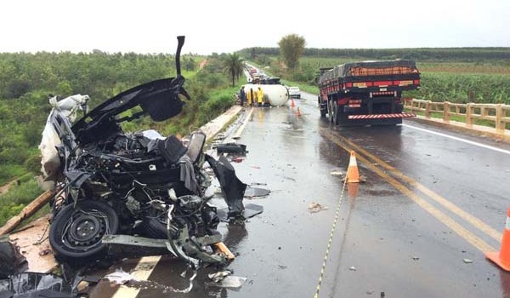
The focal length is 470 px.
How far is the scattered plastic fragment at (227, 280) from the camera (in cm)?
454.3
